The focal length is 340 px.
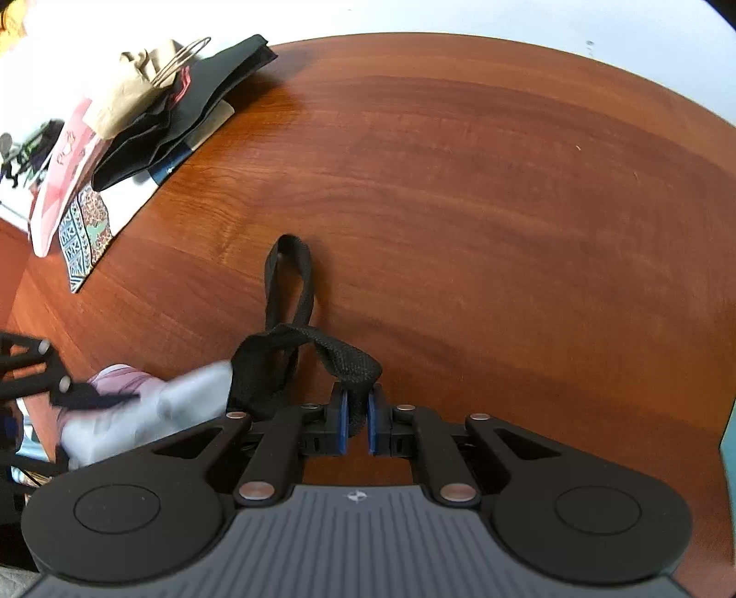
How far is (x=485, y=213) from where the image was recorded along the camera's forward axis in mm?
208

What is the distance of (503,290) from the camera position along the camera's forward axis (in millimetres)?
190

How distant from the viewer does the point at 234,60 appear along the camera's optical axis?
287mm

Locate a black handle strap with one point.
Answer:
[340, 358]

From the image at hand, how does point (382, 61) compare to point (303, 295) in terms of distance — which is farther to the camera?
point (382, 61)

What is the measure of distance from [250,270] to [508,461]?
232 mm

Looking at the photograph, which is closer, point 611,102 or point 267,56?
point 611,102

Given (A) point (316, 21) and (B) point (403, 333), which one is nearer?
(B) point (403, 333)

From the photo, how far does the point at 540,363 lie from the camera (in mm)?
171

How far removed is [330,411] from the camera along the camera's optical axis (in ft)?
0.32

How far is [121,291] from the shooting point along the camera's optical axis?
31.0 centimetres

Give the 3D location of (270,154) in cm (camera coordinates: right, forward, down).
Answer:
(-8.3, 29.2, -14.4)

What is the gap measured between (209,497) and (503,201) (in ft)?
0.74

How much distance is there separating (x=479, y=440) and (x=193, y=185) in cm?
35.9

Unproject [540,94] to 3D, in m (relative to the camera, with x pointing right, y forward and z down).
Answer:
(0.159, 0.223, -0.186)

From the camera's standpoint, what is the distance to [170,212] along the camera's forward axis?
12.53 inches

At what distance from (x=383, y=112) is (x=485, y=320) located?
0.20m

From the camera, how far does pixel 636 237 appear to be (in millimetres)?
168
